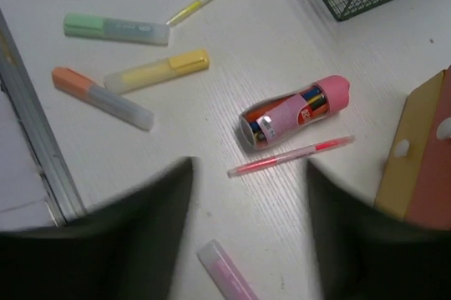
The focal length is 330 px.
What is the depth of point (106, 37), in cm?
38.0
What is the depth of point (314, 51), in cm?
41.9
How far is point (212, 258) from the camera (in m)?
0.33
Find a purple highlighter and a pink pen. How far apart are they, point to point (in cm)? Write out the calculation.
Purple highlighter: at (237, 287), depth ≈ 32.2 cm
Pink pen: at (291, 156), depth ≈ 37.1 cm
Offset in the image plane ≈ 13.9 cm
Depth offset = 37.1 − 32.2 = 4.9 cm
Distance = √(offset in the image plane² + depth offset²) = √(13.9² + 4.9²) = 14.7 cm
